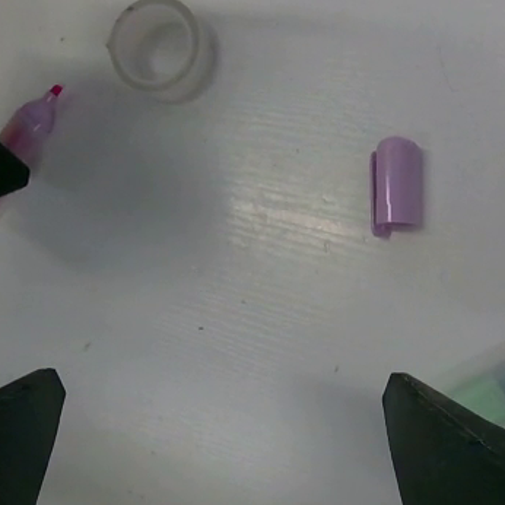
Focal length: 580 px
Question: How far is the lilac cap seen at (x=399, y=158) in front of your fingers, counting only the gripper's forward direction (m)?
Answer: Approx. 0.140 m.

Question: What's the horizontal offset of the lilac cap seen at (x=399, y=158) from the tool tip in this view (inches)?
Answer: 3.0 in to the right.

